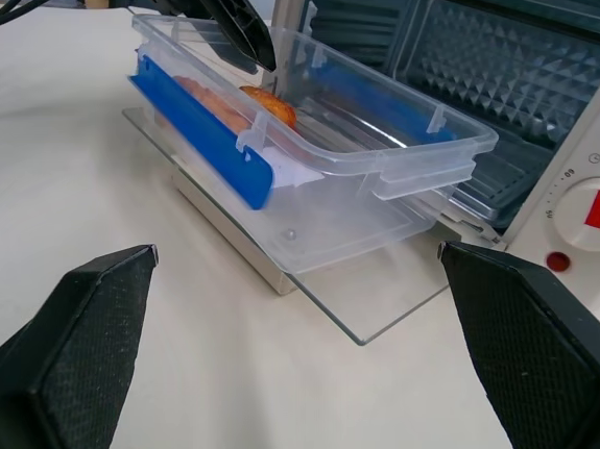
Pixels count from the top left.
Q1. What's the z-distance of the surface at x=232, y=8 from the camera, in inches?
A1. It's 10.6in away.

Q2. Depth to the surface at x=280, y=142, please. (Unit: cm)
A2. It's 17.4cm away.

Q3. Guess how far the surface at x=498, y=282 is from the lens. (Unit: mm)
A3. The surface at x=498, y=282 sits about 79mm away.

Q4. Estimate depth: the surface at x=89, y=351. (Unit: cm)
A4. Close to 6.5cm.

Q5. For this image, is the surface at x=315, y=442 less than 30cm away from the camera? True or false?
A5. True.

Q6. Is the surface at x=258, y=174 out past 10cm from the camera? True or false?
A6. True.

